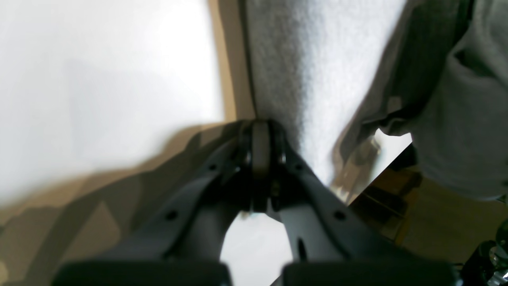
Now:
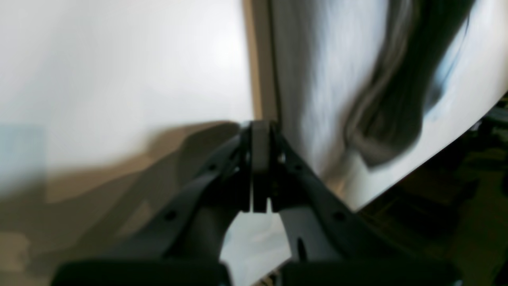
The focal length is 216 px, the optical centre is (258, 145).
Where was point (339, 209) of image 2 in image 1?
on the gripper
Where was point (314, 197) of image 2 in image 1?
on the gripper
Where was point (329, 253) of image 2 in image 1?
on the gripper
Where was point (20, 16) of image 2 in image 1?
out of view
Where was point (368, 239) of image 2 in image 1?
on the gripper
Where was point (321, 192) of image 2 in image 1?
on the gripper
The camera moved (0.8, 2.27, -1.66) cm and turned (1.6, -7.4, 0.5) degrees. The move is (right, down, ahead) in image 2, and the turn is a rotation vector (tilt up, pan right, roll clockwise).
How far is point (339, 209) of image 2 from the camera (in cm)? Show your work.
In image 1: it moves with the camera, so can't triangulate
Estimated depth ≈ 6.6 cm
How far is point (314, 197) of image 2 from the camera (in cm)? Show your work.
In image 1: it moves with the camera, so can't triangulate
Estimated depth ≈ 7.0 cm
